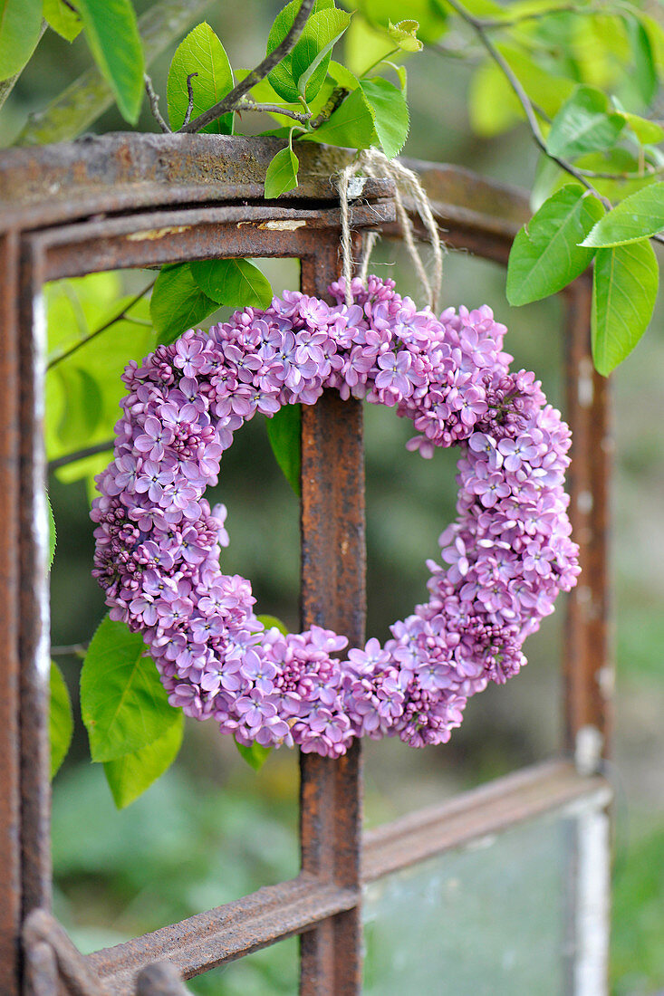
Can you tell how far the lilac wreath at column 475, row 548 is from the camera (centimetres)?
Approx. 70.0 cm.

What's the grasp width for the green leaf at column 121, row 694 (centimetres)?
Approx. 4.5 cm.

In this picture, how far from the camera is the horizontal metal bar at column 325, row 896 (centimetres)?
Approx. 72.6 cm.

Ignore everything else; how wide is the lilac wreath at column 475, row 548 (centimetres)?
Approx. 25.3 cm.

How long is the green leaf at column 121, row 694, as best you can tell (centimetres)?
Approx. 7.4 cm.

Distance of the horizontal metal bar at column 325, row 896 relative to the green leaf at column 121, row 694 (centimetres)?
Approx. 16.8 cm.

